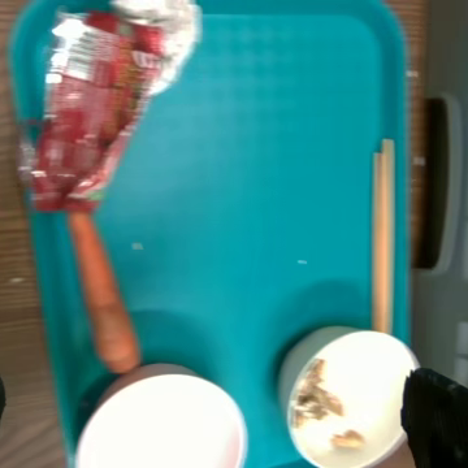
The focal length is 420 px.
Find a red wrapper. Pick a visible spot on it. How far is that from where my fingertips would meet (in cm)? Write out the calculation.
Where the fingertips would meet: at (199, 384), depth ≈ 9.5 cm
Red wrapper: at (105, 59), depth ≈ 27.0 cm
Forward = object depth − fingertip depth = 27.0 − 9.5 = 17.5 cm
Right of the fingertips ≈ -6.2 cm
Down from the fingertips ≈ -14.7 cm
Straight-line distance = √(forward² + right² + down²) = √(17.5² + (-6.2)² + (-14.7)²) = 23.7 cm
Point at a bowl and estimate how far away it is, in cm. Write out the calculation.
Position in the image: (167, 423)
Opposite edges: (92, 415), (242, 415)
Apparent size = 242 − 92 = 150 px
Real size ≈ 10.6 cm
Distance from the camera = focal length × real size / apparent size = 420 × 10.6 / 150 = 29.7 cm
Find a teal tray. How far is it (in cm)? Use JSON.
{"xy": [233, 216], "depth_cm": 34.0}
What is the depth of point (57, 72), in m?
0.273
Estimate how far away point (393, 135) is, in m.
0.360
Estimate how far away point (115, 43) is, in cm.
26.6
